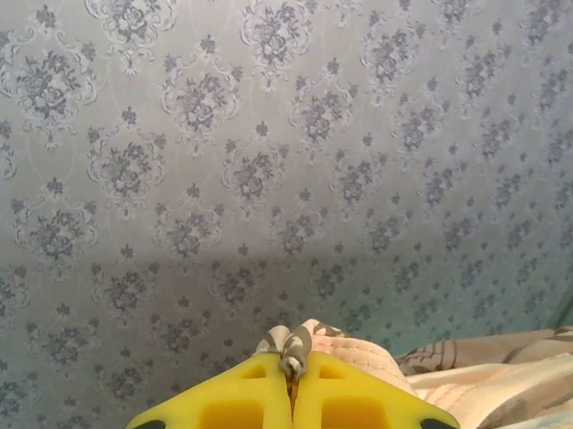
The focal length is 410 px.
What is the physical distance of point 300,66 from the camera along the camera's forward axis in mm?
366

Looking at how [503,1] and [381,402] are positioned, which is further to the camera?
[503,1]

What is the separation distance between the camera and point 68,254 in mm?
367

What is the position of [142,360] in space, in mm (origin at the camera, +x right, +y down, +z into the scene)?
(-162, 165, 450)

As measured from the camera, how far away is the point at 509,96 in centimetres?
46.3

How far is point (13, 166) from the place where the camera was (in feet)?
1.05

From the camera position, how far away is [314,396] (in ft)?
0.23

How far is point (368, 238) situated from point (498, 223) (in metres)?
0.20

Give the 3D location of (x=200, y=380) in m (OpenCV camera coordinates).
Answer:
(-0.106, 0.205, 0.494)

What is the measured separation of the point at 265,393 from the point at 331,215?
385mm

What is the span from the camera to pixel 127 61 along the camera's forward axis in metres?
0.32

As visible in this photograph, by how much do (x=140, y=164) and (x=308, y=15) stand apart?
0.19m

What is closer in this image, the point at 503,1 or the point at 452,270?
the point at 503,1

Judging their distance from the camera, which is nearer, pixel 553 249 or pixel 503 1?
pixel 503 1

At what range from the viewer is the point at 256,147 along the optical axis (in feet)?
1.26

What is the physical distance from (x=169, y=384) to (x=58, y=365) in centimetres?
12.6

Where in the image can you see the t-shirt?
(506, 374)

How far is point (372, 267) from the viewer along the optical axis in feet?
1.66
